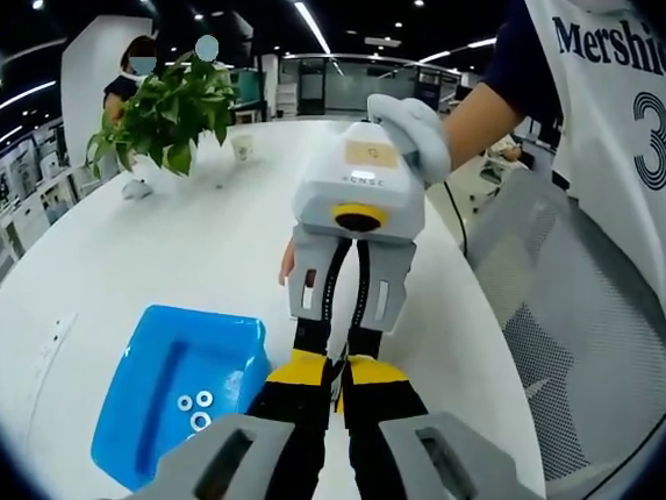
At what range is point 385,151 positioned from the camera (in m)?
0.114

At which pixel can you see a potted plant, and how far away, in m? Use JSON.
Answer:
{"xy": [167, 112], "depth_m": 0.326}

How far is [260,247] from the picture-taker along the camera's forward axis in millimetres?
348

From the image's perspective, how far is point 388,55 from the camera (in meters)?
4.565

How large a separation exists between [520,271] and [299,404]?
31.7 cm

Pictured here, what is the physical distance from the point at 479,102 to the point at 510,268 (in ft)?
0.708

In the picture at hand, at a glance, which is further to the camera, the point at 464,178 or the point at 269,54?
the point at 269,54

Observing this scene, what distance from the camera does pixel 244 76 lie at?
4.221ft

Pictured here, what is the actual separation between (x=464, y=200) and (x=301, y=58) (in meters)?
5.339

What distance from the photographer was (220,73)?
0.423 meters

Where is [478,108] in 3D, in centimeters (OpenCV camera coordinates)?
(16.5, -16.0, 20.9)

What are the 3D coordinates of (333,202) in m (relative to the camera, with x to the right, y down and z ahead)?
(0.000, -0.022, 0.115)

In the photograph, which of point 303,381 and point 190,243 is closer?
point 303,381

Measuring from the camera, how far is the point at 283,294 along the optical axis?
10.87 inches

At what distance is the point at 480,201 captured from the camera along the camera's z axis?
237.0cm

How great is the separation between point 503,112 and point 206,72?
0.586m

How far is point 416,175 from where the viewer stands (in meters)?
0.125

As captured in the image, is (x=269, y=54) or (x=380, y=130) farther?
(x=269, y=54)
